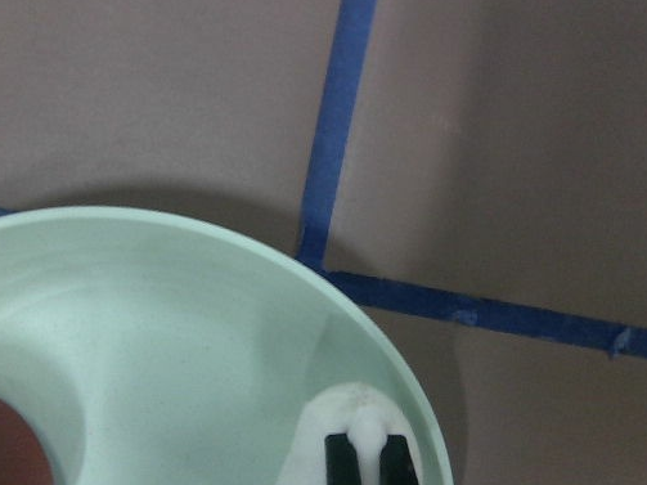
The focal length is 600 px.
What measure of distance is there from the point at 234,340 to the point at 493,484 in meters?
0.106

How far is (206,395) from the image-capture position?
190 millimetres

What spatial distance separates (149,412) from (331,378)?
0.197 ft

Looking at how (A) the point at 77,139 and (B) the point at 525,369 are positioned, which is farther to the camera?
(B) the point at 525,369

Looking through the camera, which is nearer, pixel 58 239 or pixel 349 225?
pixel 58 239

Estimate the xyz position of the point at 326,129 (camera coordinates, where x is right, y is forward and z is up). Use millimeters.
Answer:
(1, 181, 34)

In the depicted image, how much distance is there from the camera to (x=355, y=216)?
18.7cm

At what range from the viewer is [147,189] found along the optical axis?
0.182m

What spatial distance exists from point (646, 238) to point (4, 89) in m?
0.202

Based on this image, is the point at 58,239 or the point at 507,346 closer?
the point at 58,239

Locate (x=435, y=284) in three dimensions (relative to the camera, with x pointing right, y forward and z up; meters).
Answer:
(0.036, 0.192, -0.014)

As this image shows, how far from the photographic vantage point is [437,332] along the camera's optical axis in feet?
0.642

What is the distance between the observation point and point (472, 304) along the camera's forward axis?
0.194 metres

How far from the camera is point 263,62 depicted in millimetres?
176

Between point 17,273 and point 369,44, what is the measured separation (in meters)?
0.122

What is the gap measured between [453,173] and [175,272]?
9.0cm

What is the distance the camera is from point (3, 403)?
0.185 meters

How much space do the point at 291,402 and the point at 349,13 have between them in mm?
119

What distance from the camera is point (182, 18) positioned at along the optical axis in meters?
0.173

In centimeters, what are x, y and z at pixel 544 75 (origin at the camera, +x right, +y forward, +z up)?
(6.6, 18.1, 5.0)

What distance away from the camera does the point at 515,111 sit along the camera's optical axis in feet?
0.598
